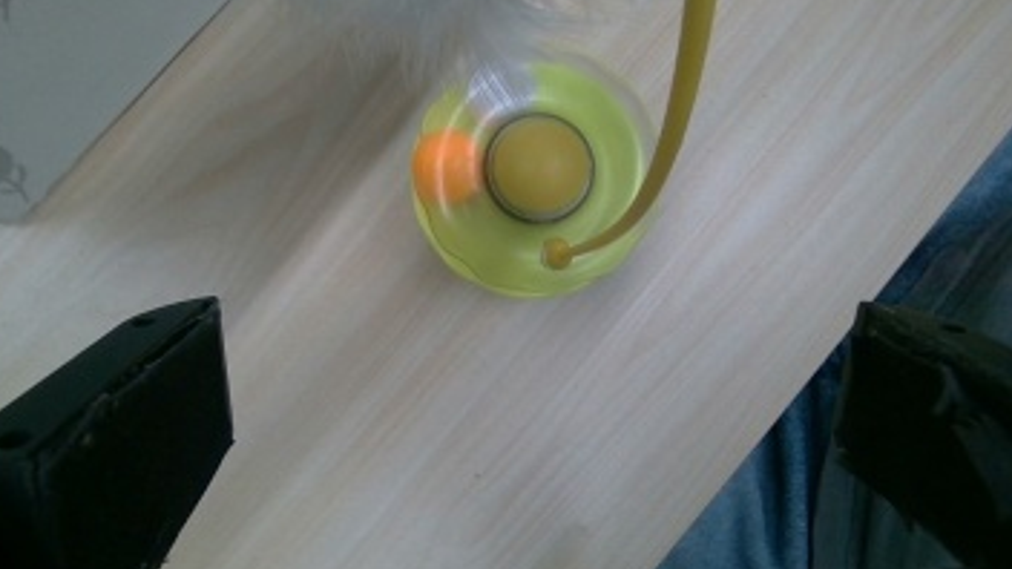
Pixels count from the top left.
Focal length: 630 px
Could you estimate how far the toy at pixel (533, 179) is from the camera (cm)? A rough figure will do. Around 21 cm.
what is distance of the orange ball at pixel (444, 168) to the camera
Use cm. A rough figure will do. Around 21 cm.
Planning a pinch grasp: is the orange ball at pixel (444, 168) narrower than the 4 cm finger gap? Yes.
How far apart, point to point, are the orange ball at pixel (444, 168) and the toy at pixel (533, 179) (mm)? Around 30 mm.
